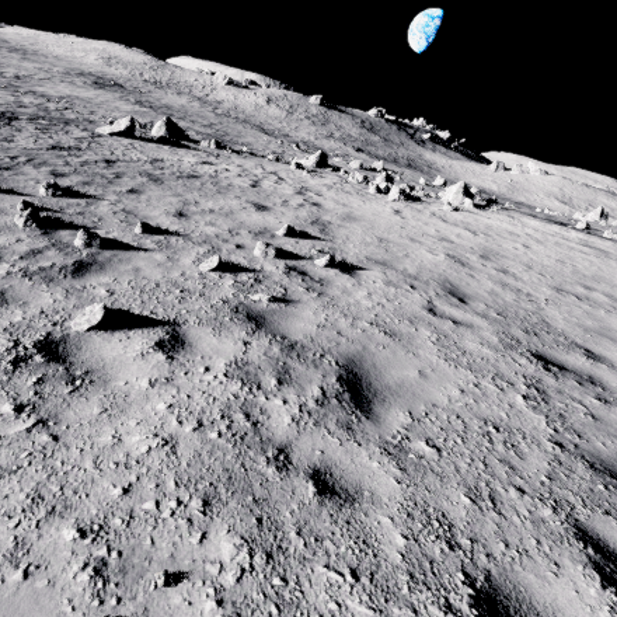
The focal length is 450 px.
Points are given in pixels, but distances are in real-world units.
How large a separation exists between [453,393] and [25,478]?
377cm

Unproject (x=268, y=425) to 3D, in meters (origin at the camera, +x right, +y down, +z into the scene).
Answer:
(-0.31, 0.95, 3.78)

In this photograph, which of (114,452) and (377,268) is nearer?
(114,452)

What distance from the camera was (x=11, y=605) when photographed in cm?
229

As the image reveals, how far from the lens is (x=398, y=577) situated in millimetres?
2731

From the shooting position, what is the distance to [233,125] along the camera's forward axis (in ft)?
180

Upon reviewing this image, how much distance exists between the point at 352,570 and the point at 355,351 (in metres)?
2.76

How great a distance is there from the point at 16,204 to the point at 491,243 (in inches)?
451

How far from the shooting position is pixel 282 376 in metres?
4.50

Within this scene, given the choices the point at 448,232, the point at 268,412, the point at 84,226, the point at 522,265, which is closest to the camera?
the point at 268,412

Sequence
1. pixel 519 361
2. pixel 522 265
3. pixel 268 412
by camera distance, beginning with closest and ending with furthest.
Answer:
pixel 268 412
pixel 519 361
pixel 522 265

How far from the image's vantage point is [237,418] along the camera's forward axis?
380 cm

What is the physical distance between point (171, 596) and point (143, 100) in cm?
6307

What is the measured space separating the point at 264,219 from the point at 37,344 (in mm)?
7226

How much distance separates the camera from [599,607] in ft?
9.04

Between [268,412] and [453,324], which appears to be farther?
[453,324]

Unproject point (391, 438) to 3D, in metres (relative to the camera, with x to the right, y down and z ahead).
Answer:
(0.73, 1.11, 3.91)

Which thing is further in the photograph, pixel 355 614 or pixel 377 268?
pixel 377 268

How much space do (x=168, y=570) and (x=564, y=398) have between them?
4495 millimetres

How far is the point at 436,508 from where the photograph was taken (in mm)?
3270

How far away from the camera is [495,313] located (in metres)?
7.33

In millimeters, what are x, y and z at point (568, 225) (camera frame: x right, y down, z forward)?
(11529, -3715, 18914)

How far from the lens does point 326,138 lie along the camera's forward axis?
74261 mm
